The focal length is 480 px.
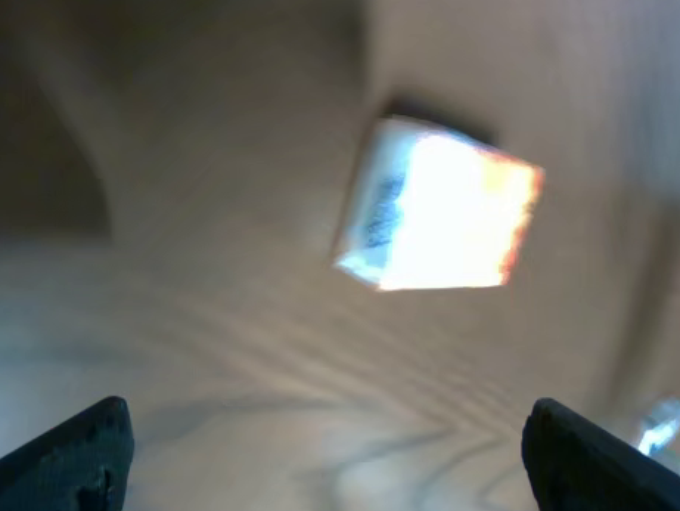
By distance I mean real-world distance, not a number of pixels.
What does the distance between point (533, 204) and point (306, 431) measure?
0.543ft

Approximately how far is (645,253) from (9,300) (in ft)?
1.477

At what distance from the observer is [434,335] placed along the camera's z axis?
0.239 metres

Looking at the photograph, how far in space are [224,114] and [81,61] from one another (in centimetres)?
3.7

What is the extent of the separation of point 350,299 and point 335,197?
44 millimetres

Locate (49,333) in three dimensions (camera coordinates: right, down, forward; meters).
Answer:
(-0.075, 0.020, 0.120)

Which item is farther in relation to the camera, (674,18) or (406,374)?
(674,18)

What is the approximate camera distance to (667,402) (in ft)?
2.268

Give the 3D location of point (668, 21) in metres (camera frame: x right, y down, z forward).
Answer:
(0.197, -0.140, 0.290)

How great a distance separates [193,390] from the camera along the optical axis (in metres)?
0.156

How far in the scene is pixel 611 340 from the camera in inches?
17.02

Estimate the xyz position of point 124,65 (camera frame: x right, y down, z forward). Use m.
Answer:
(-0.051, -0.045, 0.111)

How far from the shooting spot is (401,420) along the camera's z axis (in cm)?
24.8

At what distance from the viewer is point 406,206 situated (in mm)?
153

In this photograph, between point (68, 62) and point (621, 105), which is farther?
point (621, 105)

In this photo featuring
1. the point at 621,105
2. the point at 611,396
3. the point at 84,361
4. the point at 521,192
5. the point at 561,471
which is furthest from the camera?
the point at 611,396

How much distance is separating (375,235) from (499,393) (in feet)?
0.669

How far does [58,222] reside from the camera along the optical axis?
113 mm

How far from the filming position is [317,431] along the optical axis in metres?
0.206

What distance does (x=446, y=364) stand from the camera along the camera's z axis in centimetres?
25.7

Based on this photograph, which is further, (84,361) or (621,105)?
(621,105)

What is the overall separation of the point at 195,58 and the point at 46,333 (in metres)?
0.080

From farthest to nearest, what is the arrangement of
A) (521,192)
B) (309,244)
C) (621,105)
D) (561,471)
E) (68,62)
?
(621,105), (521,192), (309,244), (68,62), (561,471)
